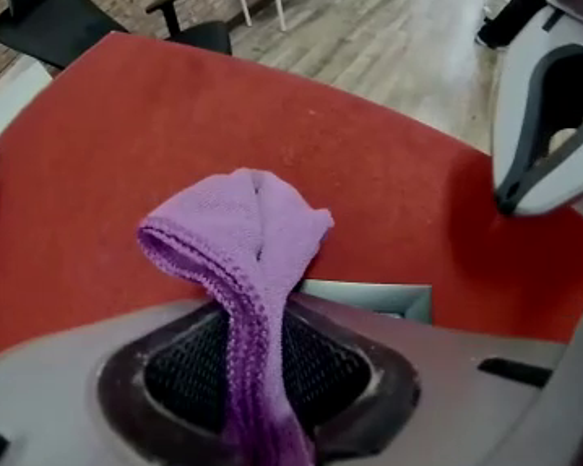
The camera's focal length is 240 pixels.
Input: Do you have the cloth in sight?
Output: Yes.
